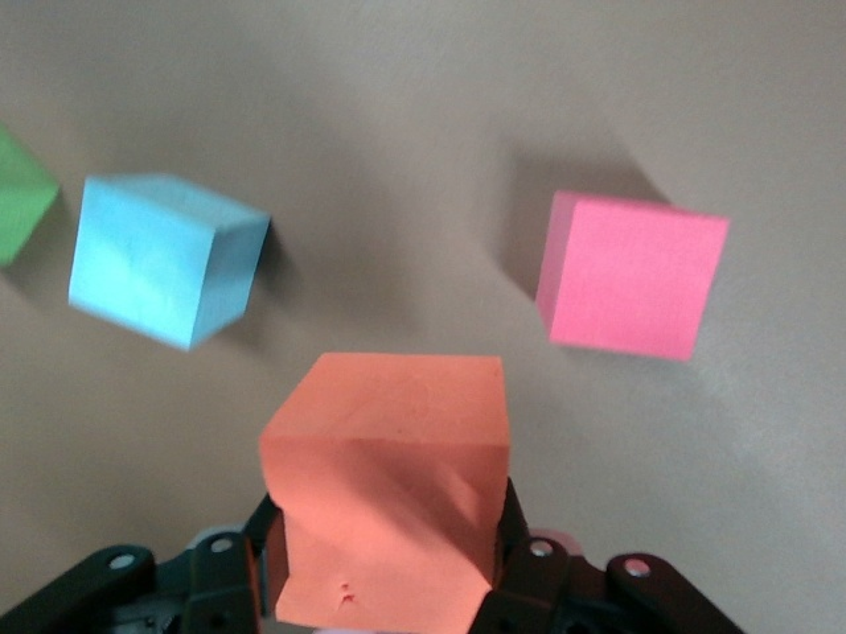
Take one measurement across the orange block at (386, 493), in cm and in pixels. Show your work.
Actual size: about 6.0 cm
Opposite edges: (268, 490), (504, 496)
Apparent size = sqrt((504 - 268)^2 + (496 - 490)^2) = 236 px
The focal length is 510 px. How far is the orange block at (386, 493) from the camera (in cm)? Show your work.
Depth = focal length * actual size / apparent size = 510 * 6.0 / 236 = 13.0 cm
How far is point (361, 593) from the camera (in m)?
0.139
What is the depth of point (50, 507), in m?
0.358
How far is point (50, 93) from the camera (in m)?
0.267
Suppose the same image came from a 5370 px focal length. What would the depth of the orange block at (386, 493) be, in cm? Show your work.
Depth = focal length * actual size / apparent size = 5370 * 6.0 / 236 = 136.5 cm
